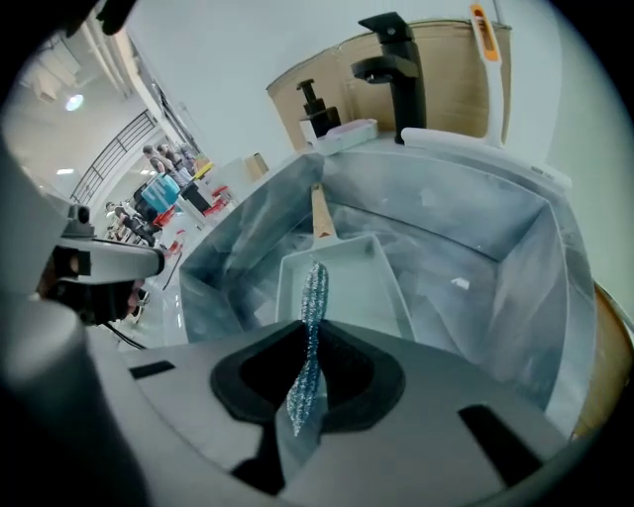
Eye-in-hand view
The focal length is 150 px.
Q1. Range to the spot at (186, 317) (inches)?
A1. 5.4 inches.

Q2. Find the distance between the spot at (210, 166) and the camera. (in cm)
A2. 150.4 centimeters.

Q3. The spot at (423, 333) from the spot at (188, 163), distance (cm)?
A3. 450.1 centimeters.

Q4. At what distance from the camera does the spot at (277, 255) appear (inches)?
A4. 12.6 inches.

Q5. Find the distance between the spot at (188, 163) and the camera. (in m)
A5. 2.603 meters.

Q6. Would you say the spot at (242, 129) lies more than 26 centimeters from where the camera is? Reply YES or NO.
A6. YES.

